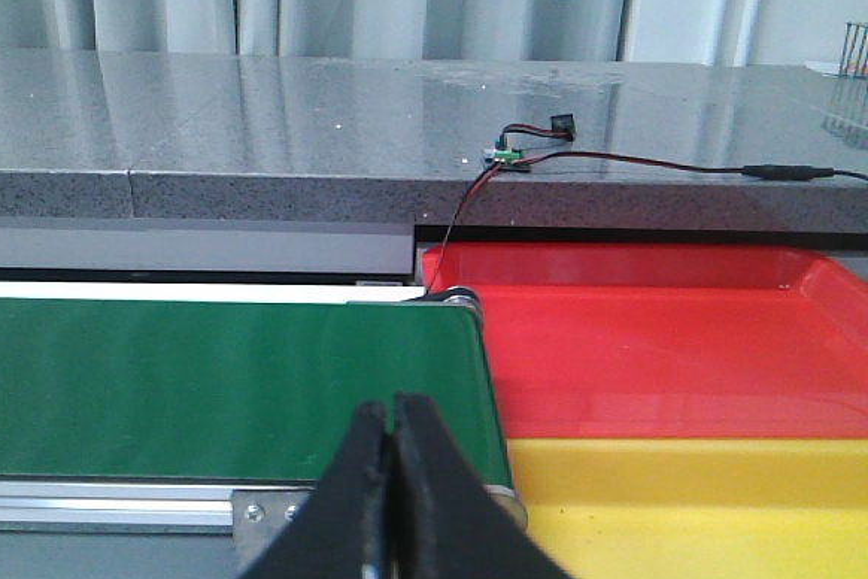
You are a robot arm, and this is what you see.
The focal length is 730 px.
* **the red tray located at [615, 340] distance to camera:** 52.7 centimetres
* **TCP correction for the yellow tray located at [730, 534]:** Right: 16.0 centimetres, down: 17.8 centimetres
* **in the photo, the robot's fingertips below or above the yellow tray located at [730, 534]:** Above
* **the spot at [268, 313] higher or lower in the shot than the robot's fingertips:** Higher
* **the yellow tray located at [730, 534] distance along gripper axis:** 18.7 centimetres
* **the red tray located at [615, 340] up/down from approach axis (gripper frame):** Down: 17.1 centimetres
